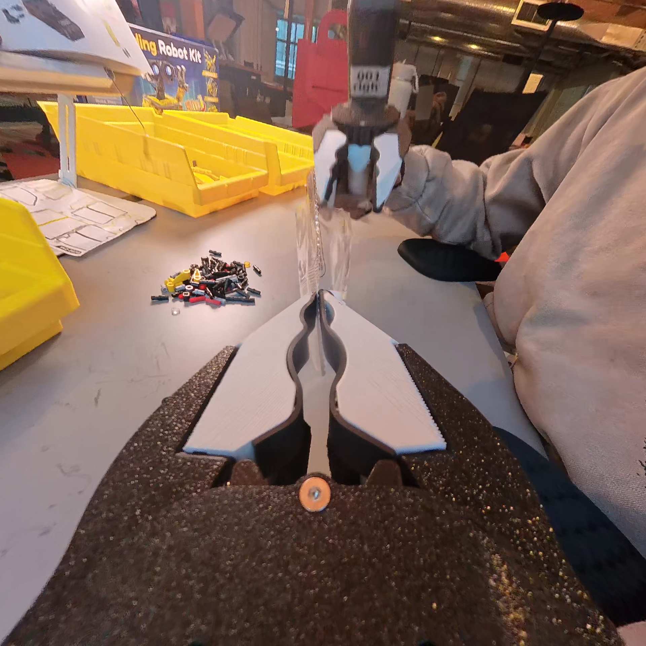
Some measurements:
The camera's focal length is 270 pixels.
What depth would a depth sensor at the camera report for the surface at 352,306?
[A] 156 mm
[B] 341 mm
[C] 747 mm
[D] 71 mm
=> B
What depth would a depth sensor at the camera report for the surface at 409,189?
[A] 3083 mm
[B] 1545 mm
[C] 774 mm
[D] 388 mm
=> D
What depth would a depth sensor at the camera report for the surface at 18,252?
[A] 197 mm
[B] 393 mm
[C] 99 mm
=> A
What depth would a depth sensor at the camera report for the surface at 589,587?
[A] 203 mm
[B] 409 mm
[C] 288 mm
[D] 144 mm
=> D
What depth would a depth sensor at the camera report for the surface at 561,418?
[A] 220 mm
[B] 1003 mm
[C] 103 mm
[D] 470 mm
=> A
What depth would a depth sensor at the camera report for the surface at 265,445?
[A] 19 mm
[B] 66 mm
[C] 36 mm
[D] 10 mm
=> B
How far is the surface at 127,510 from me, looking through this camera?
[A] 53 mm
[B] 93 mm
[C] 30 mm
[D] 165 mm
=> A
